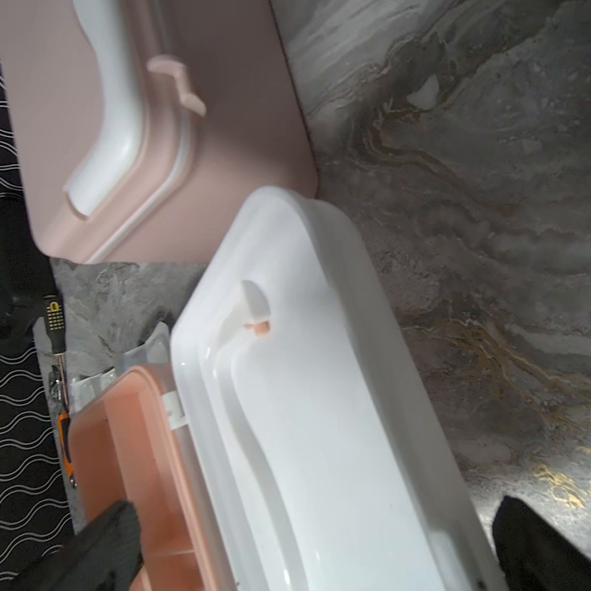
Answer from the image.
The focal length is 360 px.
tool tip to the lid seen at (101, 94)	0.204 m
